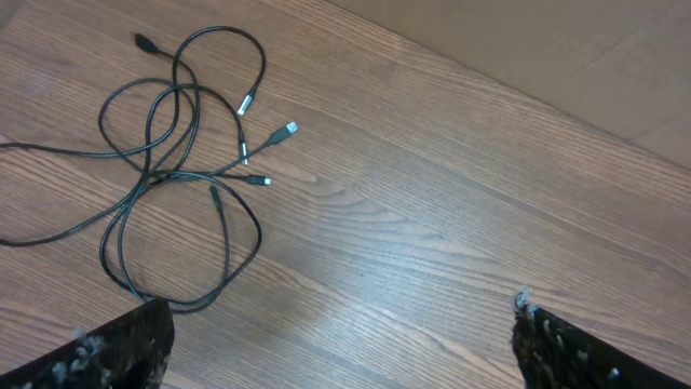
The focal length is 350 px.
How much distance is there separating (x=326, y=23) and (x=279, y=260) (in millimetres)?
356

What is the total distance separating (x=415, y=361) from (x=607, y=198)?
37.0cm

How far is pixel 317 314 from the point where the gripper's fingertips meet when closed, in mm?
360

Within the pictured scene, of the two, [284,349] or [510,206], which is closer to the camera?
[284,349]

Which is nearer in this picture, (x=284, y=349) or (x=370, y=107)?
(x=284, y=349)

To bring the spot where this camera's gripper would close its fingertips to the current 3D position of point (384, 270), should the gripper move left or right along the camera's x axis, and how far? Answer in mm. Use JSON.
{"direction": "right", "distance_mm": 50}

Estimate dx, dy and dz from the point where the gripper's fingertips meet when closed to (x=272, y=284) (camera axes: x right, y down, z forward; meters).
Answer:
(-0.091, 0.078, 0.342)

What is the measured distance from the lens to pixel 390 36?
0.531 metres

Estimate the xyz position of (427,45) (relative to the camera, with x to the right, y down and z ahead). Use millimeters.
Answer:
(121, -226, 529)

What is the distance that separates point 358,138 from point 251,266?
223mm

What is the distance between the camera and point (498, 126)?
51.8 cm

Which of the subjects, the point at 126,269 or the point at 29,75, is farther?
the point at 29,75

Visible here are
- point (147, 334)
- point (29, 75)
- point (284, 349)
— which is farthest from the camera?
point (29, 75)

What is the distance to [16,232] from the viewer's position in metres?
0.419

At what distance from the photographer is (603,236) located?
49.8 centimetres

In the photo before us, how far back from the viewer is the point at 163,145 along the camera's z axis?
459 millimetres

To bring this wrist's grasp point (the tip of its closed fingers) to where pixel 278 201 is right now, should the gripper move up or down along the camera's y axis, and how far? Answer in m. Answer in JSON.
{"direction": "up", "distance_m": 0.026}

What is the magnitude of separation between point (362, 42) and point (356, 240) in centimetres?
29.5

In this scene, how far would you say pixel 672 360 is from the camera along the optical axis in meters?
0.469

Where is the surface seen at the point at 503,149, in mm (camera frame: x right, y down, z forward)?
(229, -67, 511)

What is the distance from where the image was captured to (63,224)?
1.399 feet

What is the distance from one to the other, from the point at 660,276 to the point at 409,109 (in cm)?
42.8

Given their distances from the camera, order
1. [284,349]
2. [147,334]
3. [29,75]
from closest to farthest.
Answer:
[147,334] < [284,349] < [29,75]

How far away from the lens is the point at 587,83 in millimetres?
463

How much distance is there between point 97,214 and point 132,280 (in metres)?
0.094

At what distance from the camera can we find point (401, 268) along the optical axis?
458mm

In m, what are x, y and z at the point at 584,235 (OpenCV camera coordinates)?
(0.339, 0.056, 0.496)
